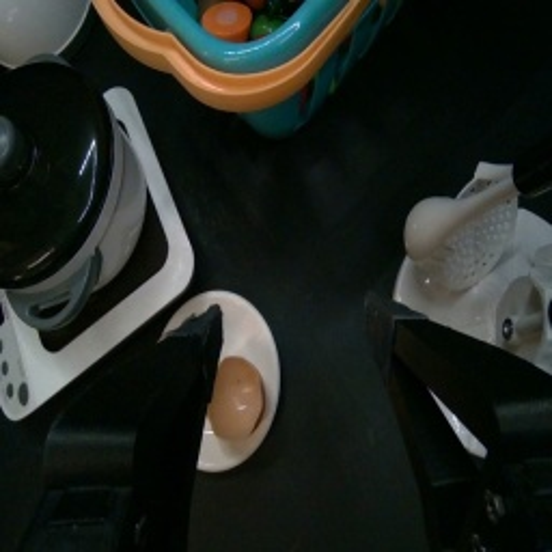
[request] Which sits closer to the camera, the surface at (481, 26) or the surface at (24, 240), in this frame?
[reply] surface at (24, 240)
[request] Which object lies further away from the lens, the surface at (277, 348) or the surface at (406, 423)?
[reply] surface at (277, 348)
[request] Give me the range from the camera to the surface at (253, 402). Report lengths in centimeters. Just the number.
[reply] 22.9
